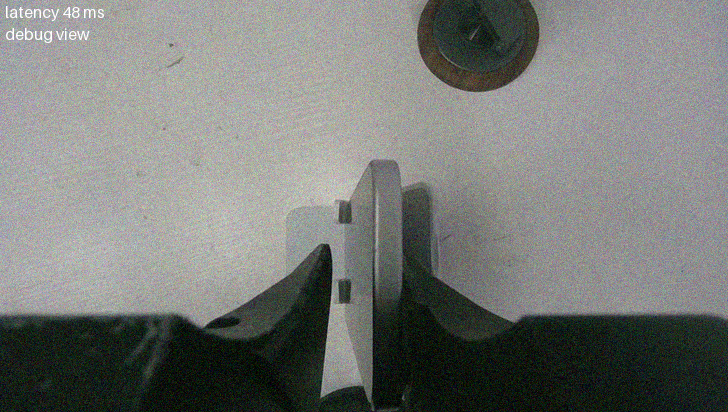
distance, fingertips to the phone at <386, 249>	52 mm
